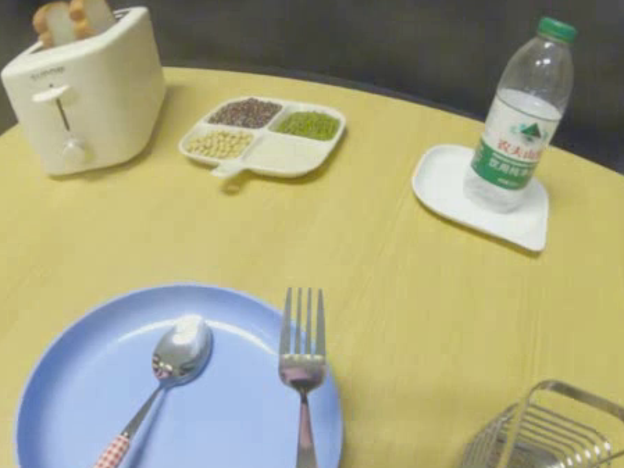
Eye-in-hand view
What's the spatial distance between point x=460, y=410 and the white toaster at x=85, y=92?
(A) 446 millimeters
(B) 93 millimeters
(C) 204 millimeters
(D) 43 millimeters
A
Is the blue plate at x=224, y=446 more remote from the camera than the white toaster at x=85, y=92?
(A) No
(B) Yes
A
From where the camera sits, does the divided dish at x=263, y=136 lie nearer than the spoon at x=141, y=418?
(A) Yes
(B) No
B
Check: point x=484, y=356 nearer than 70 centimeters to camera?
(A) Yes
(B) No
A
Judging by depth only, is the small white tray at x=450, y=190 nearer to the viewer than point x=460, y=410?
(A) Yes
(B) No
B
